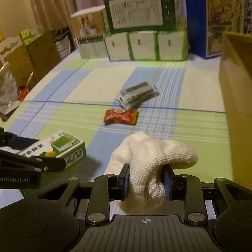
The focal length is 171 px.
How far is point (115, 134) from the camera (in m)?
0.310
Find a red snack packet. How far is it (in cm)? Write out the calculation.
Location: (121, 116)
Edge pixels: (104, 116), (138, 117)
Span in pixels = sqrt((138 - 104)^2 + (117 - 116)^2) = 34 px
Physical span: about 6.9 cm
Depth = focal length * physical span / span in pixels = 171 * 6.9 / 34 = 34.7 cm
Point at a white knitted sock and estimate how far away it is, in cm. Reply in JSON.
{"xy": [151, 163], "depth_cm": 11.5}
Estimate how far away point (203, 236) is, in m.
0.047
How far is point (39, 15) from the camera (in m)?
1.312
